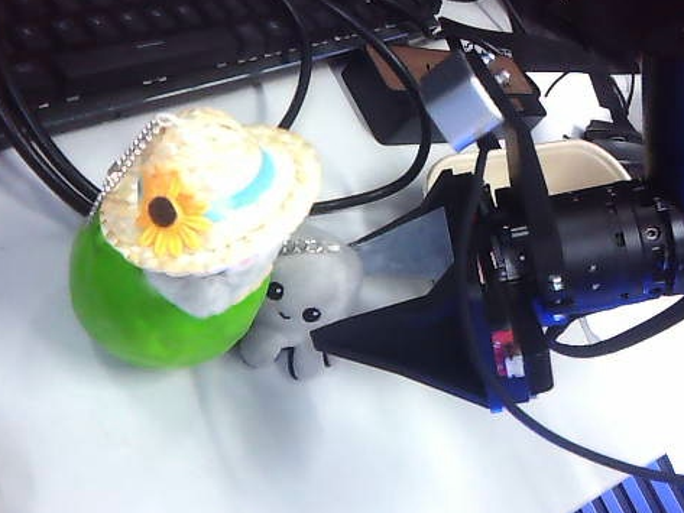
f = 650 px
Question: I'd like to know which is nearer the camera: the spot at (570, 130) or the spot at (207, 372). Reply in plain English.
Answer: It's the spot at (207, 372).

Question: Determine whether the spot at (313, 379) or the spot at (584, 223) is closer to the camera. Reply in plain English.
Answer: The spot at (584, 223) is nearer.

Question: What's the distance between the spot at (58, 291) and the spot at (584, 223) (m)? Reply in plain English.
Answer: I'd say 0.230 meters.

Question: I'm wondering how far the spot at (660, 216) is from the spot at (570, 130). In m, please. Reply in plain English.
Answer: Close to 0.432 meters.

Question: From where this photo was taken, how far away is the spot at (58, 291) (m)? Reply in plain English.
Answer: Close to 0.292 meters.

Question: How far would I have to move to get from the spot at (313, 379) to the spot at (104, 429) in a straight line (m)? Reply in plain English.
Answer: Best guess: 0.110 meters.

